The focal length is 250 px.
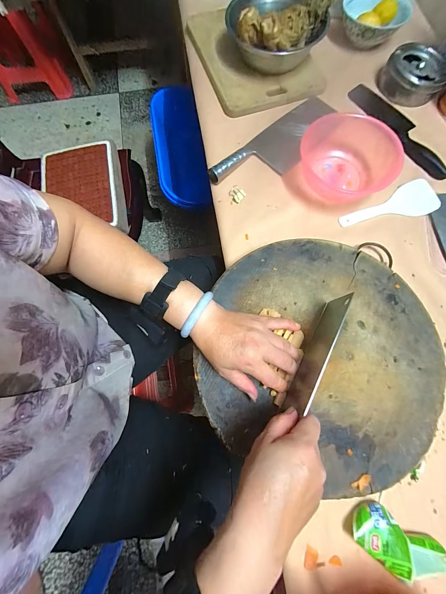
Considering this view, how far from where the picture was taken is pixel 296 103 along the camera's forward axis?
548 millimetres

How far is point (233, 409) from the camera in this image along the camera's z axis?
36.4cm

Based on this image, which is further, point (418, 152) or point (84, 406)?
point (418, 152)

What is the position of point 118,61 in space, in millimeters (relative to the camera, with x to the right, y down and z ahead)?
(-615, -1387, 1395)

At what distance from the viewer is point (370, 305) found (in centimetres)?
40.4

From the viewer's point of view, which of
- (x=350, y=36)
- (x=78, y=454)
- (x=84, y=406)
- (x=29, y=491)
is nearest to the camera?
(x=29, y=491)

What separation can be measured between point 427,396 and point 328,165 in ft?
1.439

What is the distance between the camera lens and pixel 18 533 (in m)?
0.166

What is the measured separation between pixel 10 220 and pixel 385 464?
0.513 meters

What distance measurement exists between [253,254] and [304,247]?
0.288 ft

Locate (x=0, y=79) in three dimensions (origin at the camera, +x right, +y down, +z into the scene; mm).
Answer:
(-1205, -1175, 1259)

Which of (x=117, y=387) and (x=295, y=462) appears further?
(x=117, y=387)

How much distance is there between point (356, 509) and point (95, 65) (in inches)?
86.99

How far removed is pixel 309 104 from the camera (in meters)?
0.552

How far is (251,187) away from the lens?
1.612 ft

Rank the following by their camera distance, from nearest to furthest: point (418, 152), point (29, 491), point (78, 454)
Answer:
point (29, 491) < point (78, 454) < point (418, 152)

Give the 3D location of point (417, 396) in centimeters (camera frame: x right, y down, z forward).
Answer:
(27.1, 13.8, 37.0)

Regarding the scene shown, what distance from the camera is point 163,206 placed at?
120.9 centimetres

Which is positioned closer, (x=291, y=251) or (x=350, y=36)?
(x=291, y=251)

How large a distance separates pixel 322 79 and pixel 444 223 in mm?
410

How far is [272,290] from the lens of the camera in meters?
0.407

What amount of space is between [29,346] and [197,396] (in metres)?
1.015

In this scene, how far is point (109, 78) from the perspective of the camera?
1380mm
